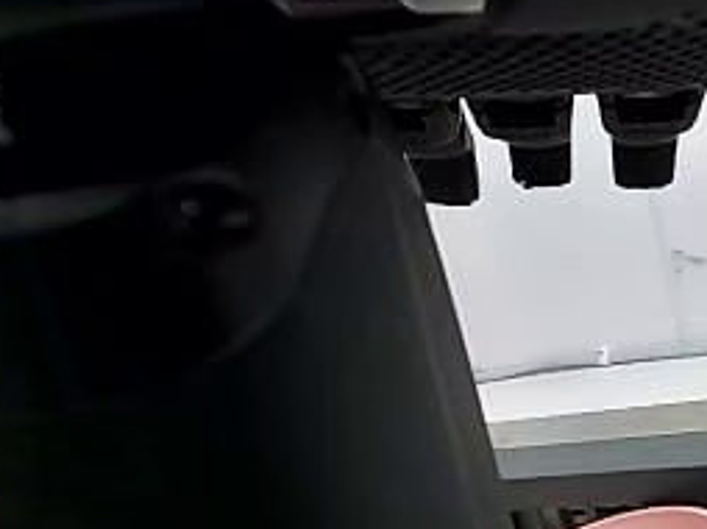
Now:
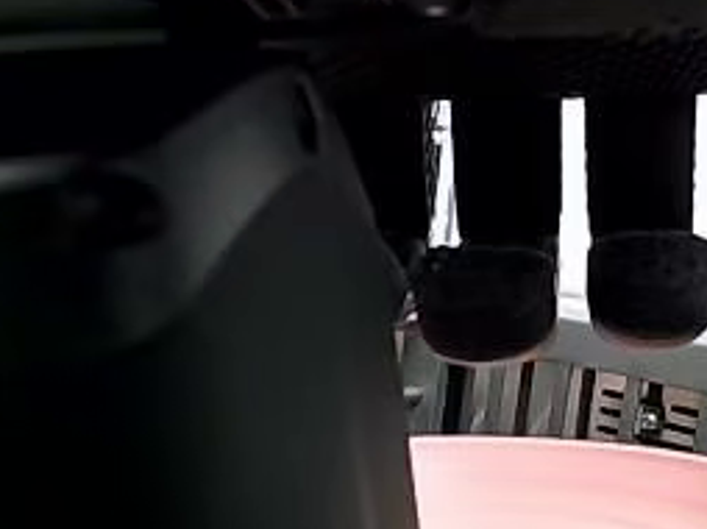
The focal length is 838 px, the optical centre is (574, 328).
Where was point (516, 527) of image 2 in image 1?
out of view
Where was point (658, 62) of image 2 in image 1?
on the gripper
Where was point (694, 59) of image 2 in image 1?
on the gripper
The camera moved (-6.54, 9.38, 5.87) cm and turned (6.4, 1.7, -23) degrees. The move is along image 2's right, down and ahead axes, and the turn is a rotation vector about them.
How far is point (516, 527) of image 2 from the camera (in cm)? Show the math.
Match in image 1: out of view, so can't triangulate
Depth ≈ 26.7 cm
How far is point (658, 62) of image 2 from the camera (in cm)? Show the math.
Match in image 1: it moves with the camera, so can't triangulate
Depth ≈ 8.3 cm
